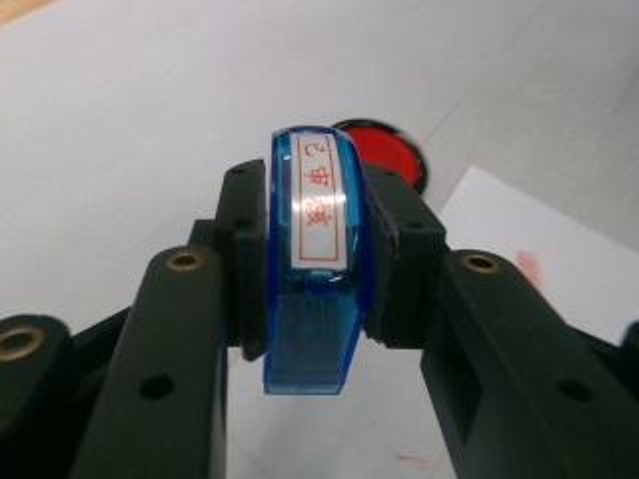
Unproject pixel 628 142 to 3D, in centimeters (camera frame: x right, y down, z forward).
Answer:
(20.8, -6.6, 31.2)

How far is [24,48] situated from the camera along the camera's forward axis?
28.7cm

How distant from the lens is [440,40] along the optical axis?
35.4cm

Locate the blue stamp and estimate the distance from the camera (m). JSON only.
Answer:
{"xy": [316, 248], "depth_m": 0.096}

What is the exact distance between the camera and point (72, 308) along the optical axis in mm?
192

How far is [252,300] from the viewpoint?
8.9 cm

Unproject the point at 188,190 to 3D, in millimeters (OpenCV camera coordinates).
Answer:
(-74, -28, 239)

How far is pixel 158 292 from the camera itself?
0.225 ft

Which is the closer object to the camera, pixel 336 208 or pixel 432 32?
pixel 336 208

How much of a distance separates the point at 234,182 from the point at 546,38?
1.225ft

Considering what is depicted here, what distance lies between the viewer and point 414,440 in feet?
0.603

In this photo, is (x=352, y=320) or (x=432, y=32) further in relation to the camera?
(x=432, y=32)

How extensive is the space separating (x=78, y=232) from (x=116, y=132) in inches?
2.94

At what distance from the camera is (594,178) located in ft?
0.944

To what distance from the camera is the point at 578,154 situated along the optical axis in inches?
11.76

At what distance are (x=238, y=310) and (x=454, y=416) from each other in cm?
4.5

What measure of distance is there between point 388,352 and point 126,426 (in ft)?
0.552

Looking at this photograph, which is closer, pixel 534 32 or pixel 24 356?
pixel 24 356
